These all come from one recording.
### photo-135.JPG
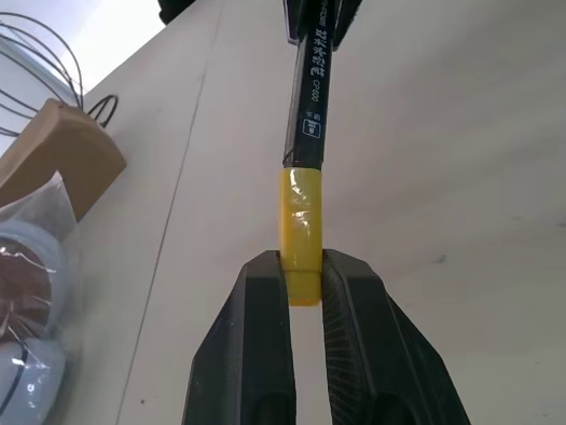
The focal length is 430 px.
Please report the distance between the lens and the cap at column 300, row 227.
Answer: 10.2 centimeters.
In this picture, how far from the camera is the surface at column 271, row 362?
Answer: 6.2 centimeters.
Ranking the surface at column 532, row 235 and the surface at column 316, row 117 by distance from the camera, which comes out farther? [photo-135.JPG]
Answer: The surface at column 532, row 235.
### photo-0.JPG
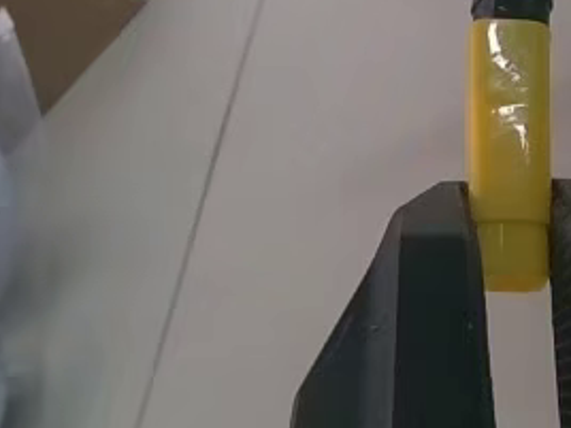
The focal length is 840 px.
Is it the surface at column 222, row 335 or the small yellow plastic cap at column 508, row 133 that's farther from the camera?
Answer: The surface at column 222, row 335.
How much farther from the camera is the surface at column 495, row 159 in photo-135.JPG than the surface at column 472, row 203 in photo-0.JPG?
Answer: 8.9 centimeters.
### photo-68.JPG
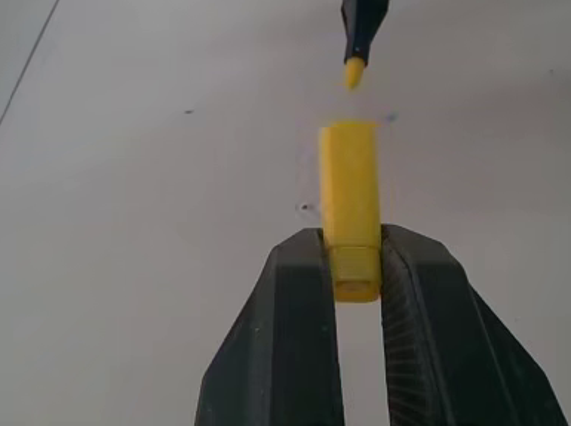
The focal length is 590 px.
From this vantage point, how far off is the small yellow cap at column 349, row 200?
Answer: 9.6 centimeters.
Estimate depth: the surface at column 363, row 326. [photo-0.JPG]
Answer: 7.2 centimeters.
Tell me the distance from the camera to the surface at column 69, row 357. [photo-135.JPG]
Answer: 31.7 centimeters.
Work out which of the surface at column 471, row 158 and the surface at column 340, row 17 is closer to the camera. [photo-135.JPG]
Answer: The surface at column 340, row 17.
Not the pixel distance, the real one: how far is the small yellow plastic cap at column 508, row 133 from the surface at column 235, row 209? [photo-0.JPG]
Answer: 21.7 centimeters.
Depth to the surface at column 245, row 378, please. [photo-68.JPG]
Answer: 6.6 centimeters.
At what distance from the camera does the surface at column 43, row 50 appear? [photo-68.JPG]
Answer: 34.8 centimeters.
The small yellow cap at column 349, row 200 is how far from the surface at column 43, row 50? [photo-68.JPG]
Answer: 30.9 centimeters.
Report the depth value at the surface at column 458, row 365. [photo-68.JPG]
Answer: 6.5 centimeters.
